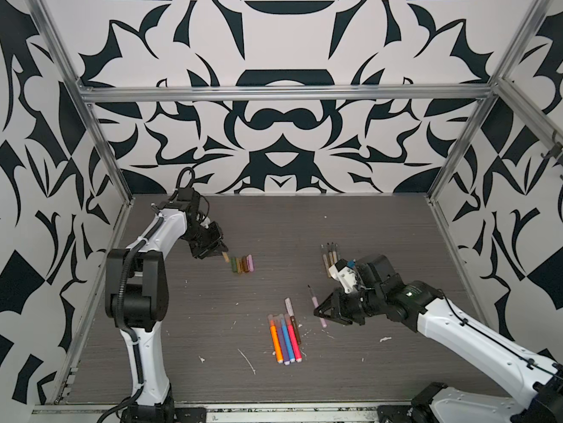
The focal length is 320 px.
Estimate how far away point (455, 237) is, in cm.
116.2
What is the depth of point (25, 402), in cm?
75.4
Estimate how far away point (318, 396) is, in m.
0.796
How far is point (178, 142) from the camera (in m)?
1.101
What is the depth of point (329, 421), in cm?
76.1
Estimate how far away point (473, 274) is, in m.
1.042
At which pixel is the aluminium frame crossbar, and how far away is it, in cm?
(226, 93), 97.2 cm
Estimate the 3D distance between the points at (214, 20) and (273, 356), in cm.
87.2
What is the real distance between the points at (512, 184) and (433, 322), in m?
0.594
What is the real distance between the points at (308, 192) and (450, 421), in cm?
84.4
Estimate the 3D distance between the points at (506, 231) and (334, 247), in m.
0.476
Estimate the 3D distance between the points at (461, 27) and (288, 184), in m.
0.680
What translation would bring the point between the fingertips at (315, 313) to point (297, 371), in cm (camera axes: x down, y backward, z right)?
16.2, -5.2, -4.0
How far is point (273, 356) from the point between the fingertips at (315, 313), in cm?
18.2
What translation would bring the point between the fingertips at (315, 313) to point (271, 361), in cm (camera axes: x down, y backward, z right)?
14.2, -6.4, -10.8
